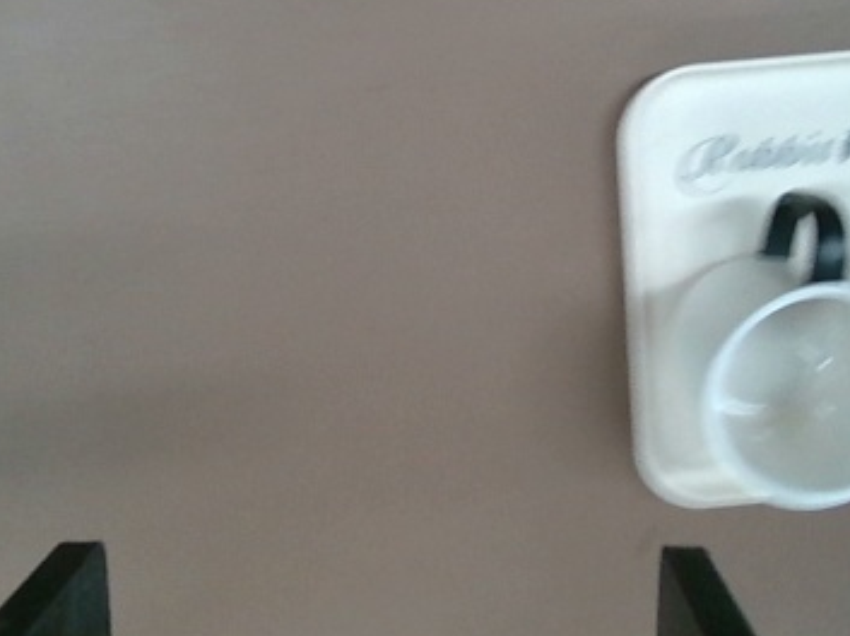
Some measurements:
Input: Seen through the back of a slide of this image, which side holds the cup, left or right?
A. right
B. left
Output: B
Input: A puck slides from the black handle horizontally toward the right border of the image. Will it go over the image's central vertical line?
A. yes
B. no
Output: B
